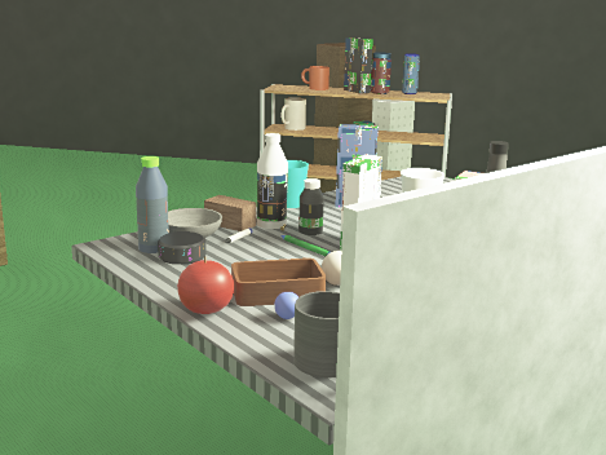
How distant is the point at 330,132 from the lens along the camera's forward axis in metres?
2.580

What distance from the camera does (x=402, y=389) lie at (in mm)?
839

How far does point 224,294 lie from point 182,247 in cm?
23.1

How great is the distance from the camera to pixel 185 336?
107.1 cm

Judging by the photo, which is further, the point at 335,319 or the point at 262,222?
the point at 262,222

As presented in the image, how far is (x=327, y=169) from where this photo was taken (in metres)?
2.658

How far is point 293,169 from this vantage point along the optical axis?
1.572 metres

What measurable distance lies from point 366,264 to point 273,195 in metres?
0.728

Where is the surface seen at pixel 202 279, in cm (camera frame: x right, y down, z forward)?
(-14.5, 7.5, 105.6)

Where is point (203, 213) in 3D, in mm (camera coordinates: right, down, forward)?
(-199, -27, 1463)

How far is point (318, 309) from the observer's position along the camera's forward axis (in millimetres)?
987

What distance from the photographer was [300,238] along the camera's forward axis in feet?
4.676

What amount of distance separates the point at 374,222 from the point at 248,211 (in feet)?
2.454

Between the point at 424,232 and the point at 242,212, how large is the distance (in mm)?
698

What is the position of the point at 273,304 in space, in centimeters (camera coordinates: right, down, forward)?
(-4.6, 11.9, 113.3)

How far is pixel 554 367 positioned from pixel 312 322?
397 mm

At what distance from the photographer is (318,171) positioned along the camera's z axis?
2636 millimetres

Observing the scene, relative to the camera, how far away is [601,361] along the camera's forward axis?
45.76 inches

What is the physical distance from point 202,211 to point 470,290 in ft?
2.365
